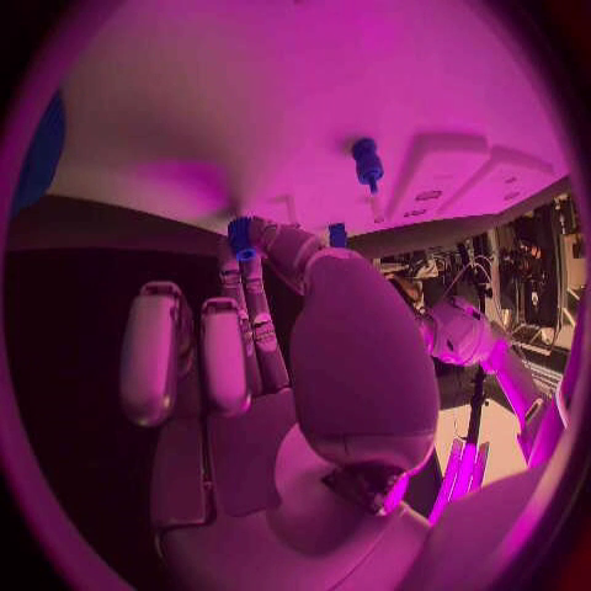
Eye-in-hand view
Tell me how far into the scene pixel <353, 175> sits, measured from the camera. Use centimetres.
9.3cm

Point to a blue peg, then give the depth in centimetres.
<368, 161>, 6.6cm

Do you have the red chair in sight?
No

